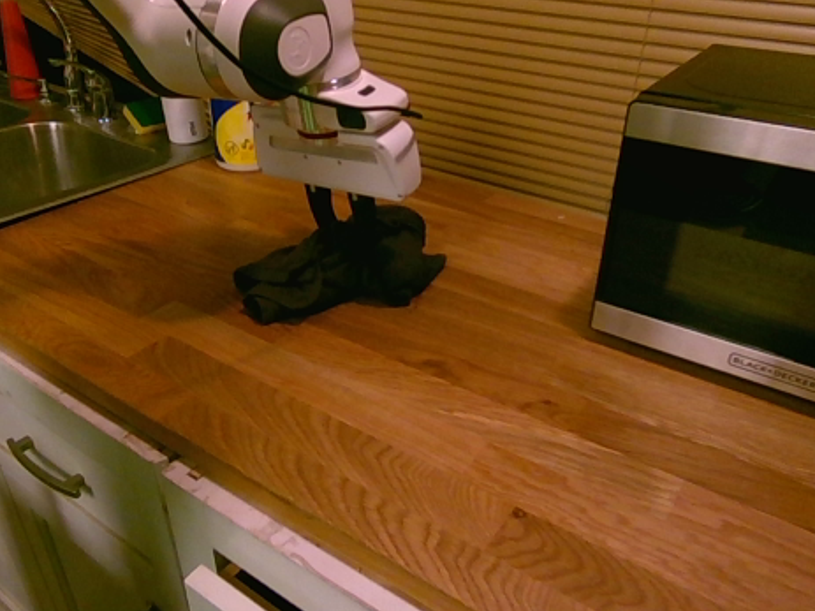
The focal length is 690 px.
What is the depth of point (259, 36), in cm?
54.7
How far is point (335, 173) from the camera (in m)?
0.727
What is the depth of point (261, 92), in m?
0.575
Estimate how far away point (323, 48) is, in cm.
59.8
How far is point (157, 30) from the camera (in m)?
0.587
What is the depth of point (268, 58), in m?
0.556
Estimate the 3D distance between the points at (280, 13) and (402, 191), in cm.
20.8
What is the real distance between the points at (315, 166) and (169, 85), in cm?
17.6
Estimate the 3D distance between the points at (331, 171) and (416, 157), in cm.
9.4
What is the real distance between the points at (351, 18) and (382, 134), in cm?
11.0
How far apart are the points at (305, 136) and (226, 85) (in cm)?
13.5
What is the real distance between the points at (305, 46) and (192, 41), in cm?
9.2
